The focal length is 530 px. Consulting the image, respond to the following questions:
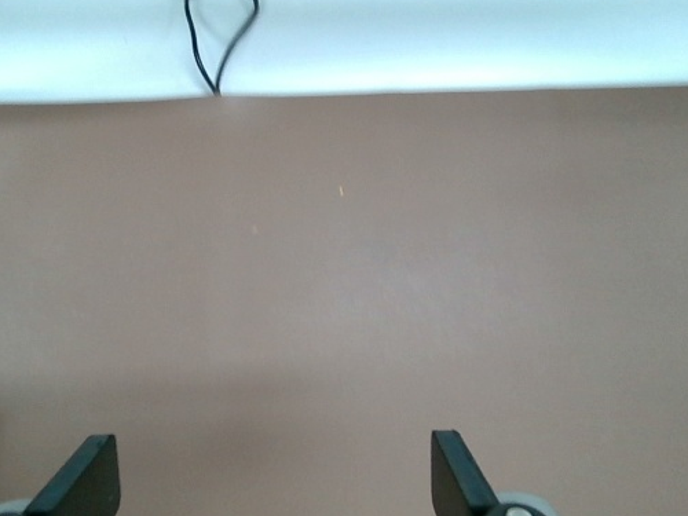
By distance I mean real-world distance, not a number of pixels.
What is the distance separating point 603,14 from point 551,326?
1.334ft

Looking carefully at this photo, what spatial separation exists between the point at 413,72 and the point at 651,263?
0.364 meters

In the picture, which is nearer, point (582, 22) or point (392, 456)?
point (392, 456)

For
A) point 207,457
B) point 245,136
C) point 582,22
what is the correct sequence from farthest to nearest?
point 582,22 > point 245,136 > point 207,457

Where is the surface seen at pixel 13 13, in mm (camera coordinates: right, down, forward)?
(-432, -320, 657)

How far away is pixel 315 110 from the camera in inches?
25.66

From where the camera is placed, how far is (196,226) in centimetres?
62.2

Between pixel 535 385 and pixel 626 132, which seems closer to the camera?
pixel 535 385

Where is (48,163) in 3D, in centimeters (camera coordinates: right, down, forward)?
(-36.0, -11.6, 62.3)

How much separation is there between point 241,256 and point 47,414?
0.926 feet

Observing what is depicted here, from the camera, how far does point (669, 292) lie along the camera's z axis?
2.096 feet

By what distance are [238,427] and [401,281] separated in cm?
24.7

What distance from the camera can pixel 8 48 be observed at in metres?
0.650

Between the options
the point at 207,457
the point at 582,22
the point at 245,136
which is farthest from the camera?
the point at 582,22

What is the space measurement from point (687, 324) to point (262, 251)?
1.631 feet

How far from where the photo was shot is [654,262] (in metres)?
0.644

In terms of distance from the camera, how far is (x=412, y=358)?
61.3 cm

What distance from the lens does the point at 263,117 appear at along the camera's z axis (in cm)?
64.7

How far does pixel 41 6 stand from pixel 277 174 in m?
0.388

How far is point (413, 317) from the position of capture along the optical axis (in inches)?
24.42

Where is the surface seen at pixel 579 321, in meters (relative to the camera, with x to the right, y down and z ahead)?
(0.270, 0.073, 0.629)

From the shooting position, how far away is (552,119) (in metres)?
0.666

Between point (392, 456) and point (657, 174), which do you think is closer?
point (392, 456)
